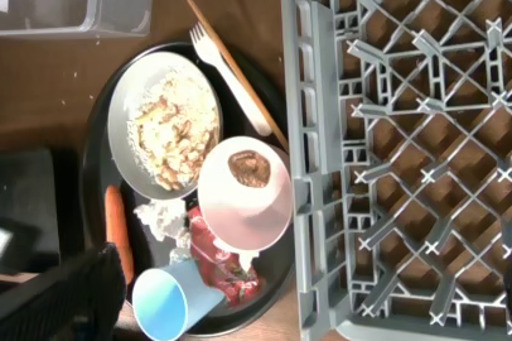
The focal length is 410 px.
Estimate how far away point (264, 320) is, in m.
0.47
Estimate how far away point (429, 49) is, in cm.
36.1
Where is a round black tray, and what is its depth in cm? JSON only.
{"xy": [225, 320], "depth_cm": 48.3}
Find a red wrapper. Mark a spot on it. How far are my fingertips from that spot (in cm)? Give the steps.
Where the fingertips would meet: at (314, 267), depth ~ 9.5 cm
Red wrapper: at (225, 275), depth ~ 46.3 cm
Ahead = object depth - fingertip depth = 46.3 - 9.5 = 36.8 cm
Right of the fingertips ~ -10.3 cm
Down from the fingertips ~ 14.5 cm
Straight-line distance = sqrt(ahead**2 + right**2 + down**2) = sqrt(36.8**2 + (-10.3)**2 + 14.5**2) = 40.9 cm
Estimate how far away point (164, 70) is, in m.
0.53
